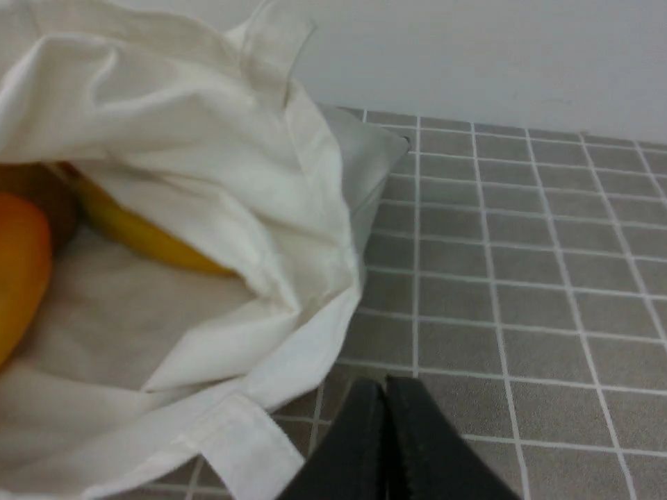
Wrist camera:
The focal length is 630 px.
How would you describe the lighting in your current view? The lighting is rather dim.
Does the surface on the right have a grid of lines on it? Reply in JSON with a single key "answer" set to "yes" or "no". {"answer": "yes"}
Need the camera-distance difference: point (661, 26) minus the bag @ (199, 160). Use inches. about 7.0 in
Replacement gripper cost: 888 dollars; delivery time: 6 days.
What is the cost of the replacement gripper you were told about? 888 dollars
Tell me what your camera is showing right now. An open whitish cloth bag with orange and yellow items inside sits on a grey tiled surface, with a dark, pointed shape at the bottom edge of the view.
